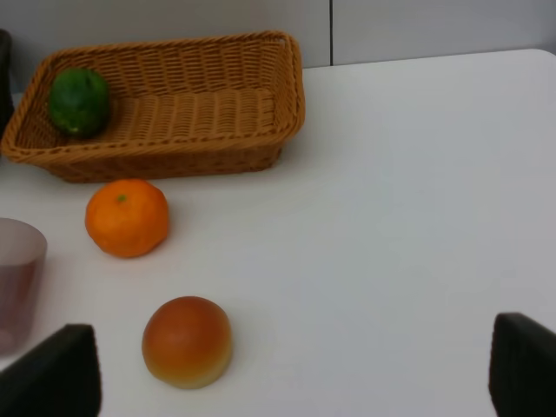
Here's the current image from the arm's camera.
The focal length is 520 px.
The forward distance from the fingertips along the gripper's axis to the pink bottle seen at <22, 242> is 303 millimeters.
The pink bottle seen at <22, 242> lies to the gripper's left.
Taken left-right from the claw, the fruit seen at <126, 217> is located 128 millimeters left.
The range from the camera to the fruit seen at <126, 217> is 437 millimeters.
